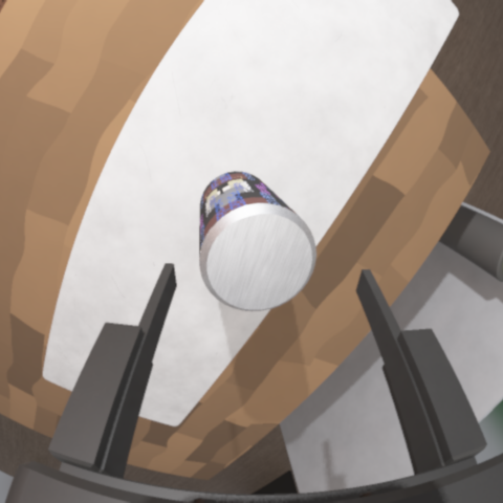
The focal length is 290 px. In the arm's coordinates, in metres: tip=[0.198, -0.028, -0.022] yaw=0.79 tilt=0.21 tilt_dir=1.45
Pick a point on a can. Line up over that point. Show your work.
Can: pixel (252, 244)
Going straight down, the gripper lands at: (263, 263)
Gap right in the image ≈ -0.007 m
Gap up in the image ≈ 0.011 m
Image right, in the arm's axes = (cos(yaw), sin(yaw)) = (cos(0.79), sin(0.79)) = (0.704, 0.710)
Image up, in the arm's axes = (-sin(yaw), cos(yaw)) = (-0.710, 0.704)
Move = gap right * image right + gap up * image up = -0.007 * (0.704, 0.710) + 0.011 * (-0.710, 0.704) = (-0.013, 0.003) m
Target = tip + move = (0.198, -0.028) + (-0.013, 0.003) = (0.185, -0.025) m
Length of the move = sqrt((-0.013)^2 + 0.003^2) = 0.013 m
Lined up to begin with (within 0.02 m)? 0.013 < 0.02, so yes
